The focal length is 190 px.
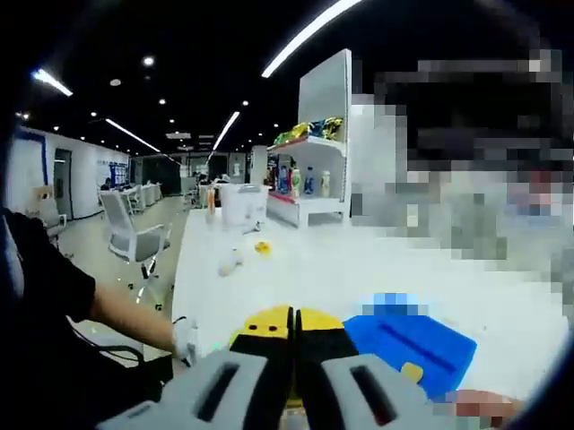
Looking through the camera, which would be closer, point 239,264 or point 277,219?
point 239,264

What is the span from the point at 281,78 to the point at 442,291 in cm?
368.5

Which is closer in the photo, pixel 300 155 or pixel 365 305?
pixel 365 305

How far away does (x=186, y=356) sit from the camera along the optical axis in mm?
150

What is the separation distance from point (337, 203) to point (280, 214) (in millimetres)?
406

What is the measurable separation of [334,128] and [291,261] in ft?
3.106

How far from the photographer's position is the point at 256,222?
41.29 inches

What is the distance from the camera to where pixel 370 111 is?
268.3 centimetres

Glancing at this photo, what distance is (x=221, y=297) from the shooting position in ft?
1.422

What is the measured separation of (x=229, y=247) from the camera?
780 millimetres

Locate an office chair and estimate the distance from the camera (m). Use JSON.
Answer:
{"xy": [134, 237], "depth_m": 0.988}

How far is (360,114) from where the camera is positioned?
2.680 m

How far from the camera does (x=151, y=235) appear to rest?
3.770ft

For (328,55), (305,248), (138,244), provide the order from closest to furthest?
(305,248)
(138,244)
(328,55)

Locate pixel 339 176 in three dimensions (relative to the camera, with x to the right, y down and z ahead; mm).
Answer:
(293, -266, 1242)

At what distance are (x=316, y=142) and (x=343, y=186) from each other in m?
0.350

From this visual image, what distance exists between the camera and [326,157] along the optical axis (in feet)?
4.259

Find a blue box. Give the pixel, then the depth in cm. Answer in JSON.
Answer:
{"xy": [408, 345], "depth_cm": 26.6}

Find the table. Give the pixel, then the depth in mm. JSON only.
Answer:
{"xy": [296, 269], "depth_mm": 623}

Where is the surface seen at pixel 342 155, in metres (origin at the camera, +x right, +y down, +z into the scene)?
(0.305, -0.404, 1.187)

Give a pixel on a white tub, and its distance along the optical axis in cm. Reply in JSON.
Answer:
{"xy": [242, 206], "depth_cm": 110.3}

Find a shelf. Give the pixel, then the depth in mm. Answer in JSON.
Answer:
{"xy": [309, 204], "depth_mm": 1126}
